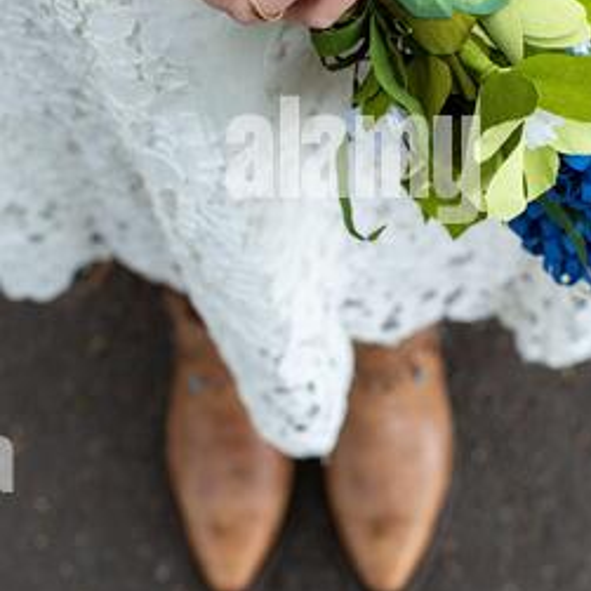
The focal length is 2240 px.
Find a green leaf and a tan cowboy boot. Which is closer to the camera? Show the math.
Green leaf: pixel (580, 85), depth ≈ 96.9 cm
Tan cowboy boot: pixel (220, 465), depth ≈ 155.8 cm
Compare the depths: 96.9 < 155.8
Answer: green leaf
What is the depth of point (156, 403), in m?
1.627
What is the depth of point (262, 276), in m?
1.192
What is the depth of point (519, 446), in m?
1.605
